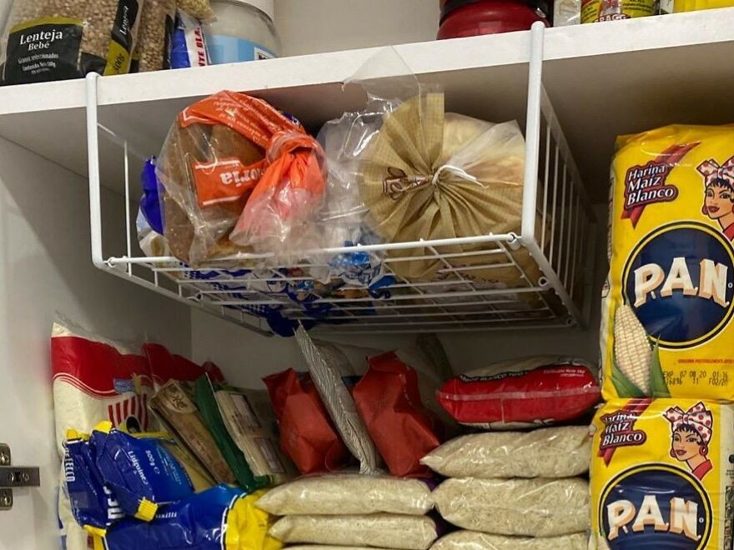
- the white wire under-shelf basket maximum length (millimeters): 383
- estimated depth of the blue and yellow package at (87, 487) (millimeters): 972
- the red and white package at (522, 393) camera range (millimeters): 967
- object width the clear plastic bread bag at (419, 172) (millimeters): 112
